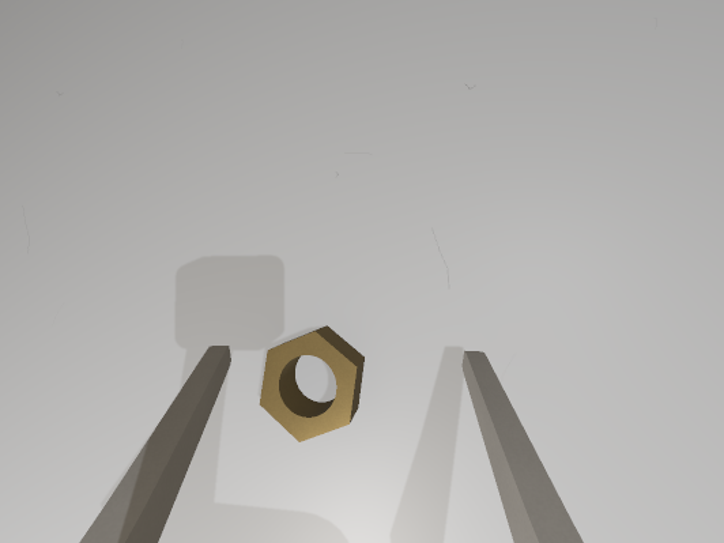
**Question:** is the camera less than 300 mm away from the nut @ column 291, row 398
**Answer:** Yes

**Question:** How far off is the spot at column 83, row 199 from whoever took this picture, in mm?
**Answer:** 208

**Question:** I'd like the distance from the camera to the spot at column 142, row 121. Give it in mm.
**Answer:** 203

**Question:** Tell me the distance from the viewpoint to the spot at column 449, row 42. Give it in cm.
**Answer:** 17.7

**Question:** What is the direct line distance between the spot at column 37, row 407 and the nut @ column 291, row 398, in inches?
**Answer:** 5.7

